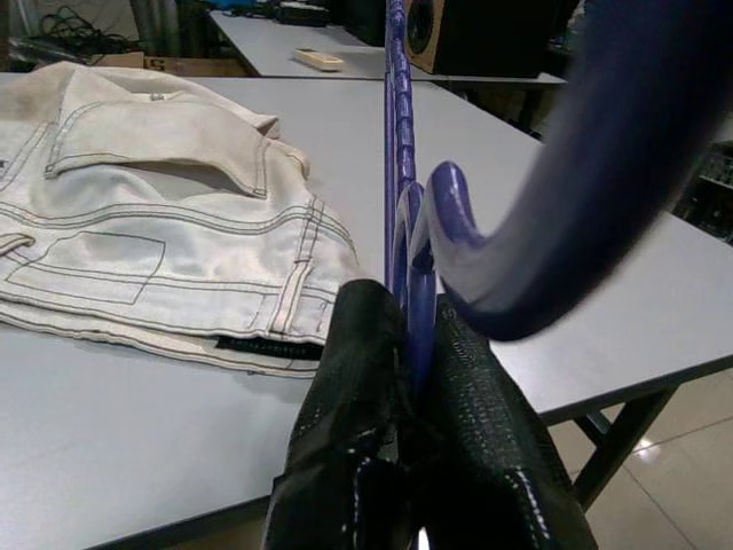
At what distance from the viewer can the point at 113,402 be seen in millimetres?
212

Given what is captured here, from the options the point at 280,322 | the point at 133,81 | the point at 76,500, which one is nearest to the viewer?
the point at 76,500

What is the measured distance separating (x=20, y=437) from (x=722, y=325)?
415mm

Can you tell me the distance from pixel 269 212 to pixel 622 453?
48.7cm

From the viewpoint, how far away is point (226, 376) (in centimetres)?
23.0

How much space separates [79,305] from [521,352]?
251 millimetres

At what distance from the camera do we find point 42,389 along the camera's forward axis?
0.698ft

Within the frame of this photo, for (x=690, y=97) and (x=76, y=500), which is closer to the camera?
(x=690, y=97)

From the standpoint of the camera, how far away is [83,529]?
169 millimetres

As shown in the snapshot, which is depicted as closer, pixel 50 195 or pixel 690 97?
pixel 690 97

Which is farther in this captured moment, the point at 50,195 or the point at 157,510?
the point at 50,195

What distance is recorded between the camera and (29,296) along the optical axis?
9.96 inches

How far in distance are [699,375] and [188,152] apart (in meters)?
0.370

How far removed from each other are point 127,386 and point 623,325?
29.9cm

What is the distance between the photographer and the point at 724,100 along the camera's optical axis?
42 millimetres

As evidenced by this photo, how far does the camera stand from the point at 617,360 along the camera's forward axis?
0.915ft

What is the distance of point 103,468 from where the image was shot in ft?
0.615

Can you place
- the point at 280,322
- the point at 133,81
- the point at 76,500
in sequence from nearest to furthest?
the point at 76,500 < the point at 280,322 < the point at 133,81

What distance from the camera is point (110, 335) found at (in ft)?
0.786

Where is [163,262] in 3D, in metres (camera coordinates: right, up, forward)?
(-0.122, 0.006, 0.281)

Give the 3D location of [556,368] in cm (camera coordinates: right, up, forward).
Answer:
(11.1, -5.5, 26.7)

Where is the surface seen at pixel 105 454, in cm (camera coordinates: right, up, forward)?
(-10.7, -7.5, 19.2)

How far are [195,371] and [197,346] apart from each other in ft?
0.051
